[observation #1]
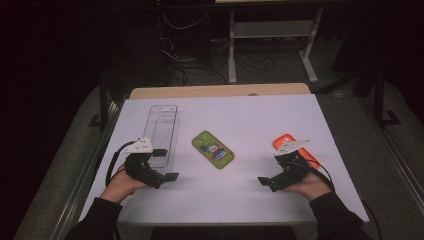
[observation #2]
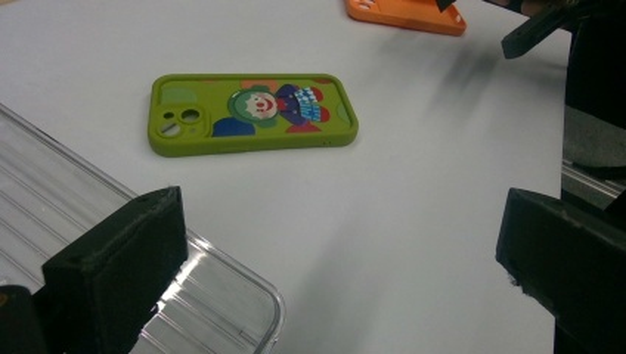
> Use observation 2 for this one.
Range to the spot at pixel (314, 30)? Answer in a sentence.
The spot at pixel (314, 30) appears at a camera distance of 35.1 cm.
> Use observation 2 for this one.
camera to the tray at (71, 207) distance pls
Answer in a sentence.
Relative to the camera, the tray at (71, 207) sits at a depth of 18.1 cm.
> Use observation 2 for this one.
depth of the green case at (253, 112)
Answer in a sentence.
The camera depth at the green case at (253, 112) is 23.8 cm.
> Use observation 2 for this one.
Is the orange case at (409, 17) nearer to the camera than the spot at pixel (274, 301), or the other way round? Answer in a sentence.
For the spot at pixel (274, 301) versus the orange case at (409, 17), closer to the camera is the spot at pixel (274, 301).
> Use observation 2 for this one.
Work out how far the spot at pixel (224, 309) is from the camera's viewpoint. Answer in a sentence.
The distance from the camera to the spot at pixel (224, 309) is 16.1 cm.
